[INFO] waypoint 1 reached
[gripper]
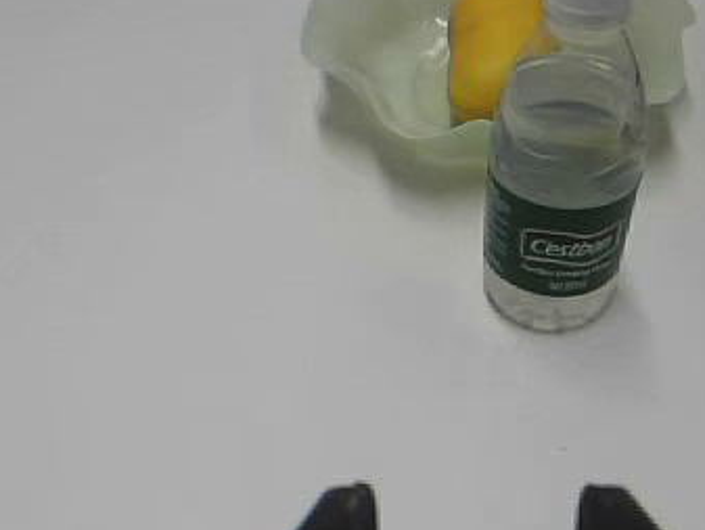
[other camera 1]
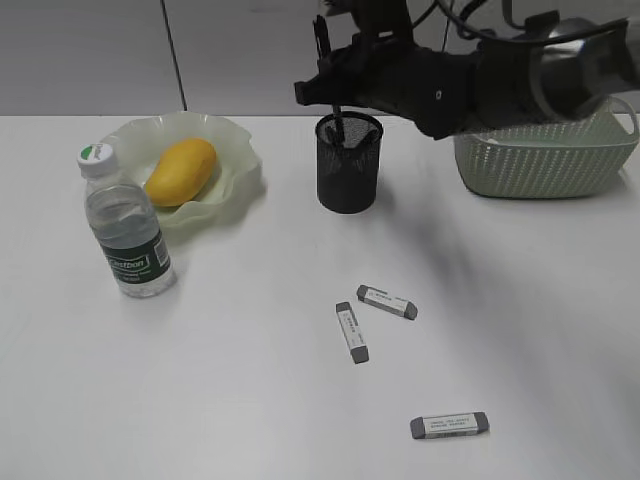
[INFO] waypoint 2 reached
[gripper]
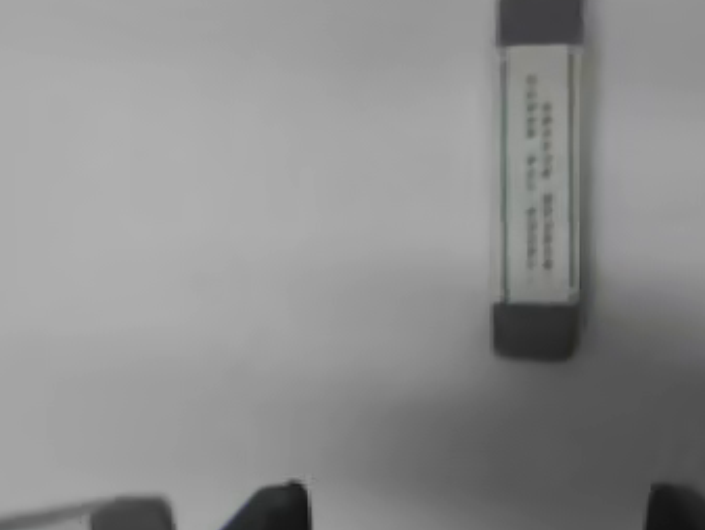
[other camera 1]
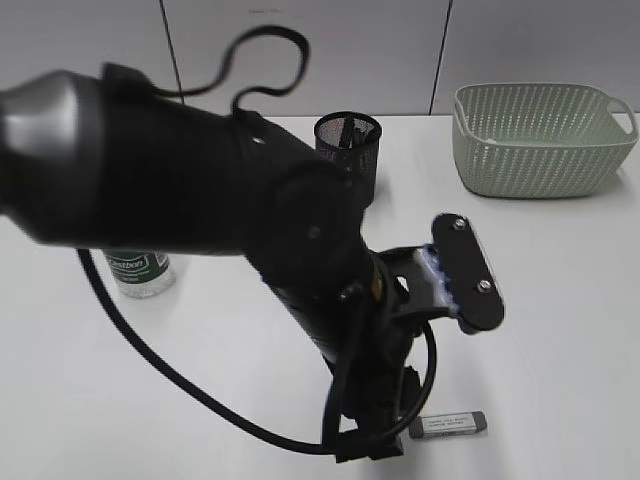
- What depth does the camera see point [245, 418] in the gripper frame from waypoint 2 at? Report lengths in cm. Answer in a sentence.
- In camera coordinates, point [245, 418] in the gripper frame from waypoint 2 has a depth of 19.3 cm.
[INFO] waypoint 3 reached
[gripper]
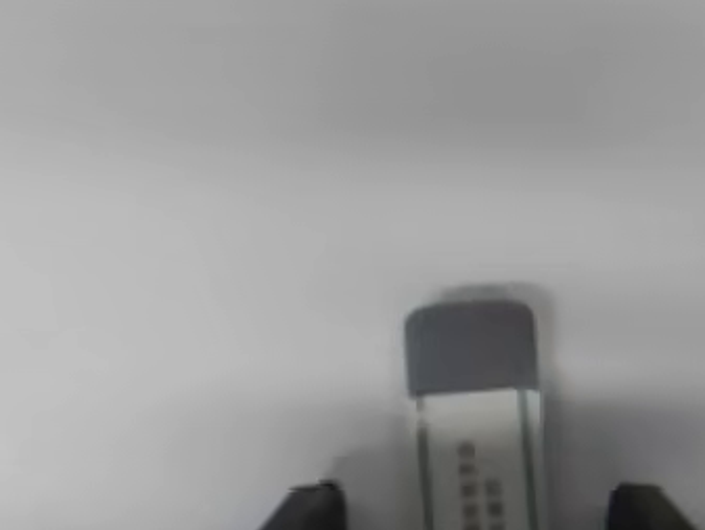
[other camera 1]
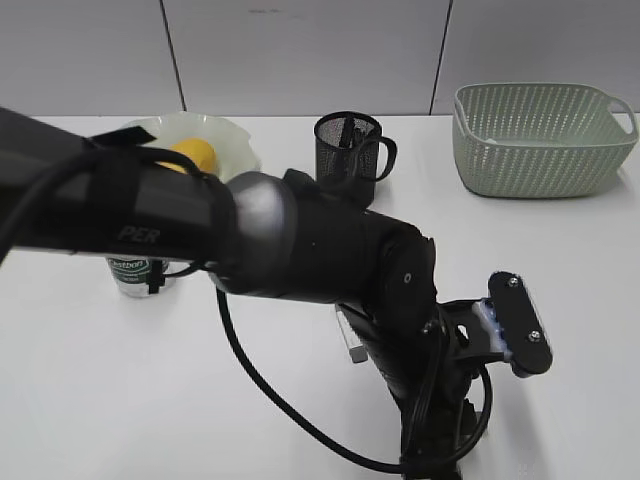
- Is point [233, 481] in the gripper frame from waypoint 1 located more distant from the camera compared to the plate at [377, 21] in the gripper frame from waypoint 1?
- nope
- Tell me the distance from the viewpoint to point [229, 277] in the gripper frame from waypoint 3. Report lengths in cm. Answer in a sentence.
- Point [229, 277] in the gripper frame from waypoint 3 lies at roughly 13.0 cm from the camera.
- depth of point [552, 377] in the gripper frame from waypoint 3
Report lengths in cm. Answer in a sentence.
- The camera's distance to point [552, 377] in the gripper frame from waypoint 3 comes out to 12.5 cm.
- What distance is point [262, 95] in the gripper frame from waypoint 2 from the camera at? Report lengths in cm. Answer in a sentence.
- From where the picture was taken, point [262, 95] in the gripper frame from waypoint 2 is about 19.4 cm away.
